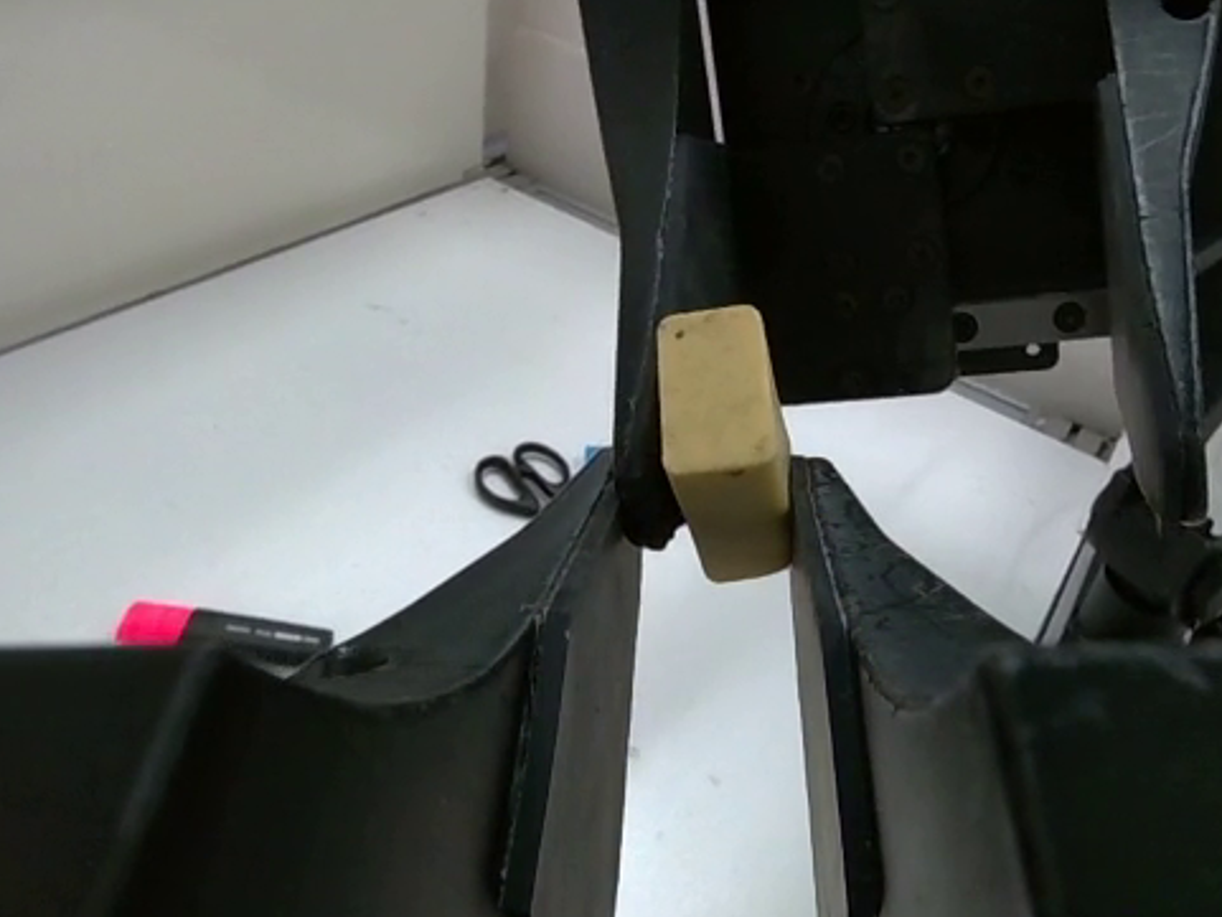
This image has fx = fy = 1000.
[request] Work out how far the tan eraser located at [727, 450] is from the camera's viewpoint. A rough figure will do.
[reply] 11 centimeters.
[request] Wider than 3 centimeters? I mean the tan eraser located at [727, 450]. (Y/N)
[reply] N.
